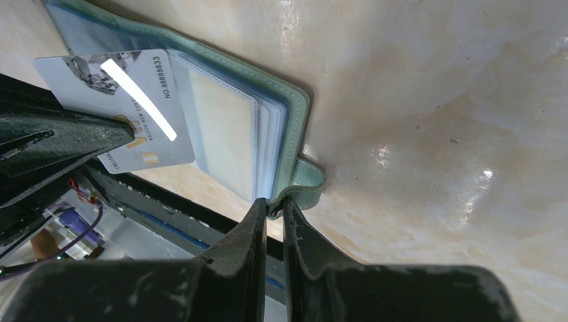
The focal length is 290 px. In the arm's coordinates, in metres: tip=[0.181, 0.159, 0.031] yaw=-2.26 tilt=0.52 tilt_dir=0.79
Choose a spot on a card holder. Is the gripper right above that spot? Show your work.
Card holder: pixel (301, 177)
Spot straight below the gripper: (292, 180)
Error right in the picture ~ 0.003 m
Error up in the picture ~ 0.003 m
Picture right, in the arm's axes = (cos(yaw), sin(yaw)) = (cos(-2.26), sin(-2.26)) = (-0.636, -0.772)
Picture up, in the arm's axes = (-sin(yaw), cos(yaw)) = (0.772, -0.636)
Move = error right * picture right + error up * picture up = 0.003 * (-0.636, -0.772) + 0.003 * (0.772, -0.636) = (0.000, -0.004) m
Goal = tip + move = (0.181, 0.159) + (0.000, -0.004) = (0.181, 0.155) m
Distance to move = sqrt(0.000**2 + (-0.004)**2) = 0.004 m
Lined up (within 0.02 m)? 0.004 < 0.02, so yes
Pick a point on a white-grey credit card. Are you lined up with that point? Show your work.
White-grey credit card: pixel (113, 85)
Spot straight below the gripper: (292, 180)
Error right in the picture ~ -0.087 m
Error up in the picture ~ 0.046 m
Picture right, in the arm's axes = (cos(yaw), sin(yaw)) = (cos(-2.26), sin(-2.26)) = (-0.636, -0.772)
Picture up, in the arm's axes = (-sin(yaw), cos(yaw)) = (0.772, -0.636)
Move = error right * picture right + error up * picture up = -0.087 * (-0.636, -0.772) + 0.046 * (0.772, -0.636) = (0.091, 0.038) m
Goal = tip + move = (0.181, 0.159) + (0.091, 0.038) = (0.272, 0.197) m
Distance to move = sqrt(0.091**2 + 0.038**2) = 0.099 m
Lined up (within 0.02 m)? 0.099 >= 0.02, so no
